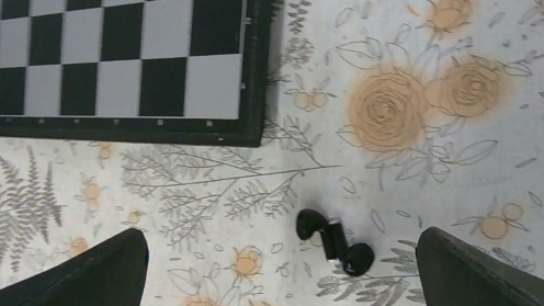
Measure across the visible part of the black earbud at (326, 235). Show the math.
Actual size ~ 4.5 cm
Opposite edges: (298, 215), (369, 267)
Size in the image = sqrt((369 - 298)**2 + (267 - 215)**2) = 88 px
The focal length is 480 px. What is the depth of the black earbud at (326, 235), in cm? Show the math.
Depth = focal length * actual size / size in the image = 480 * 4.5 / 88 = 24.5 cm
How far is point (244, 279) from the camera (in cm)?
28.0
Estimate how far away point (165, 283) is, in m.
0.305
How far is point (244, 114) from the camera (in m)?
0.258
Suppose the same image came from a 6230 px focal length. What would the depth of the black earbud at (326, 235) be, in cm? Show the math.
Depth = focal length * actual size / size in the image = 6230 * 4.5 / 88 = 318.6 cm
